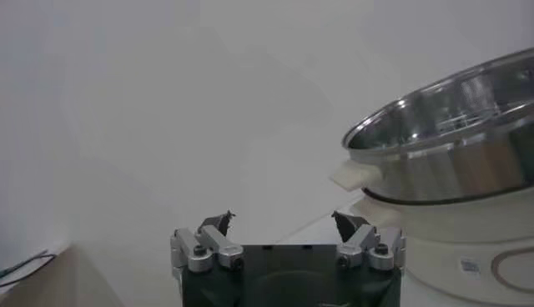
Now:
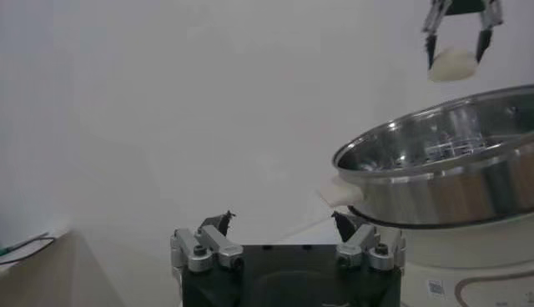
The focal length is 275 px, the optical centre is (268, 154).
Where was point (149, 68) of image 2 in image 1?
[140, 69]
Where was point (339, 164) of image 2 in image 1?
[350, 146]
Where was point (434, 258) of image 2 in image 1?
[462, 235]
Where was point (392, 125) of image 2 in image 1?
[401, 102]
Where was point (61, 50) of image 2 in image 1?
[46, 57]
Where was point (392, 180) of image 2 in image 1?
[410, 155]
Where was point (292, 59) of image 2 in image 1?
[286, 48]
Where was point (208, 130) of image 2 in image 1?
[206, 128]
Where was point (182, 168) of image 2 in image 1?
[182, 169]
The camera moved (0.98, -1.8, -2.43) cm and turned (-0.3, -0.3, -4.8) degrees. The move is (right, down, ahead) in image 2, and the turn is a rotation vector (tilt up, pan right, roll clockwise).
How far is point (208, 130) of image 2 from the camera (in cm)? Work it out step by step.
Same point in image 1: (206, 128)
Lens distortion: small
With the camera's turn undone = (206, 128) rotated by (0.3, 0.3, 4.8) degrees = (210, 122)
Parallax in y = 122 - 130 = -8 px, too small to triangulate
Estimated depth: about 68.3 cm
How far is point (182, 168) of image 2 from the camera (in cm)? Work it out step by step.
Same point in image 1: (182, 169)
Lens distortion: small
With the camera's turn undone = (182, 169) rotated by (0.3, 0.3, 4.8) degrees = (183, 160)
Parallax in y = 160 - 168 = -8 px, too small to triangulate
Estimated depth: about 69.3 cm
